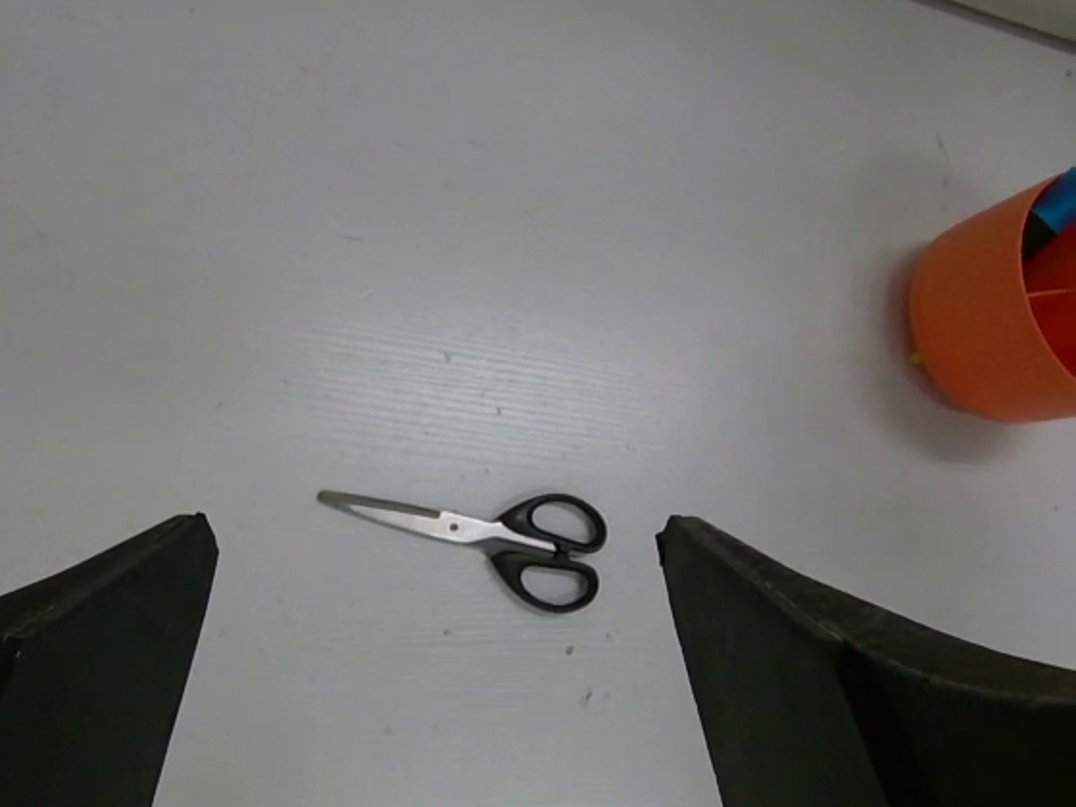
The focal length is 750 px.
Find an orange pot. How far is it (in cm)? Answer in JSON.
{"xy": [980, 341], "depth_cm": 45.7}
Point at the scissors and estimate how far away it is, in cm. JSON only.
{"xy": [519, 548], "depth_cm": 40.4}
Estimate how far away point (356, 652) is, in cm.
37.4
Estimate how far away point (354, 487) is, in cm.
38.6
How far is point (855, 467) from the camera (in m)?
0.490
